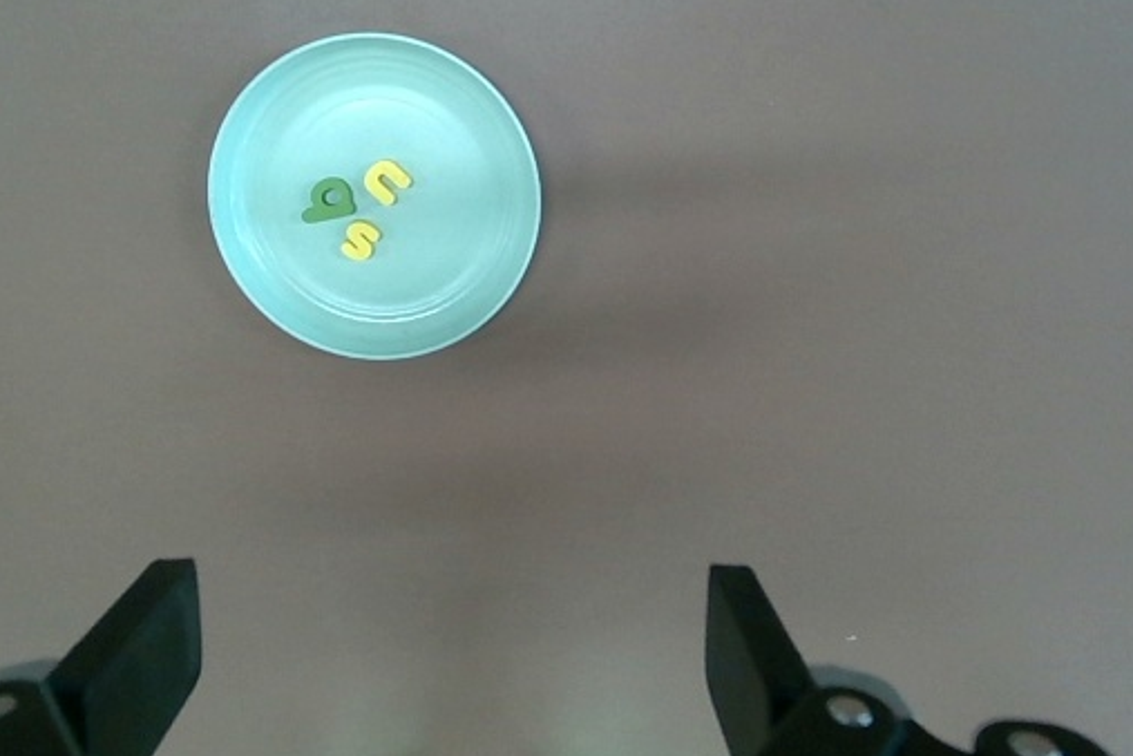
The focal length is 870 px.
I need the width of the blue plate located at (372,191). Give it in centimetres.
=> 19.7
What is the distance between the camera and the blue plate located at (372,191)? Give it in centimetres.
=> 52.8
